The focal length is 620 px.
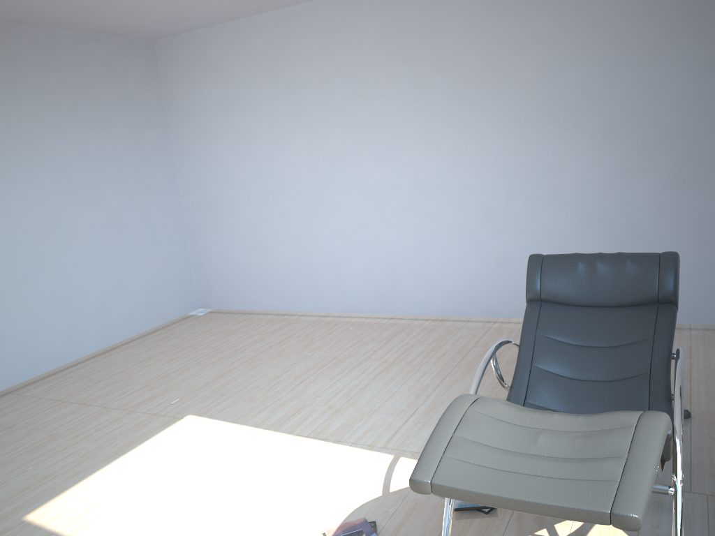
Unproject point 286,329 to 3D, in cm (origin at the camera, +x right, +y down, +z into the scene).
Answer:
(-68, 59, 594)

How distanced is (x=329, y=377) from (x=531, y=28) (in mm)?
3060

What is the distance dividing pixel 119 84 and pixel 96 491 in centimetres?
415

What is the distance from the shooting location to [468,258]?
5382 mm

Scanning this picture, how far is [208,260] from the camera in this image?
6783 millimetres

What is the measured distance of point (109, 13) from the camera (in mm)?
5122

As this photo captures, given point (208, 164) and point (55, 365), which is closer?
point (55, 365)

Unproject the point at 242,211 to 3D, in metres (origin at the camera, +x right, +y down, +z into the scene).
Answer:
(-1.19, -0.59, 6.41)

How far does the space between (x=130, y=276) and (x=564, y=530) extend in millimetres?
4838

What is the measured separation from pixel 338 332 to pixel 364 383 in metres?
1.30

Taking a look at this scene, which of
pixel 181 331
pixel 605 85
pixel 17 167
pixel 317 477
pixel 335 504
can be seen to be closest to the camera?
pixel 335 504

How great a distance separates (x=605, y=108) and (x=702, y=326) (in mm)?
1795

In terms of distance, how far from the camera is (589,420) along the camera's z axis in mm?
2017

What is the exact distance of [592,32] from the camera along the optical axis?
4.55m

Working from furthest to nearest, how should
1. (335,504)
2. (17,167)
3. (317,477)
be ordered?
1. (17,167)
2. (317,477)
3. (335,504)

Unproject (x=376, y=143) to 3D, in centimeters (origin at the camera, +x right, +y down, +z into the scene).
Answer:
(17, -112, 554)

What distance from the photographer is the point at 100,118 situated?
584 centimetres

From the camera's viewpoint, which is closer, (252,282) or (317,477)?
(317,477)

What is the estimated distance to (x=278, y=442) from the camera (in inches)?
143

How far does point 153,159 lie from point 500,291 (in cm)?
376

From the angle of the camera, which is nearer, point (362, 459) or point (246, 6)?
point (362, 459)

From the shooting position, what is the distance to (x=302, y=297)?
20.7ft

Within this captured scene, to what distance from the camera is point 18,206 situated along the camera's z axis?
512 centimetres
